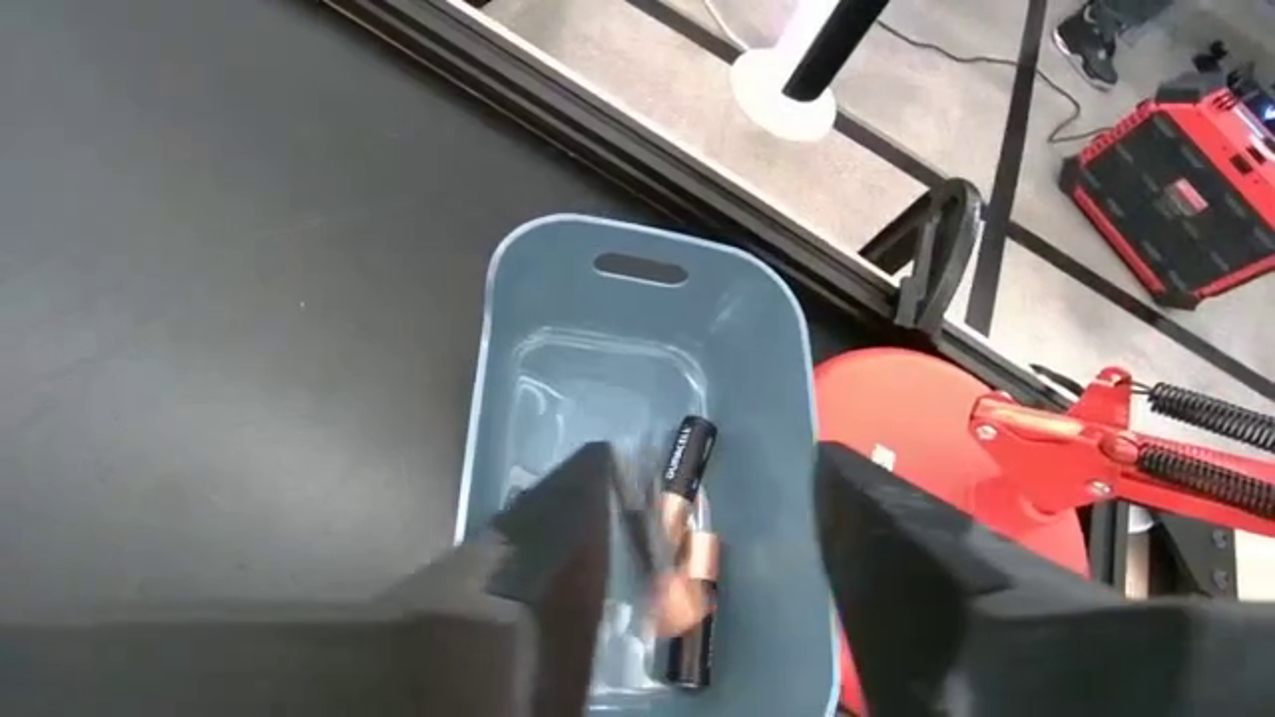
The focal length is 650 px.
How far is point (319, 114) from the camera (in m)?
0.267
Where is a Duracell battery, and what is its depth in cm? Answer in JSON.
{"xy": [698, 431], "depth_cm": 24.3}
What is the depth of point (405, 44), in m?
0.292
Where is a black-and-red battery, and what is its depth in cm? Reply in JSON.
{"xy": [1170, 180], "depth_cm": 175.8}
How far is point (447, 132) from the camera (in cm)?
28.5
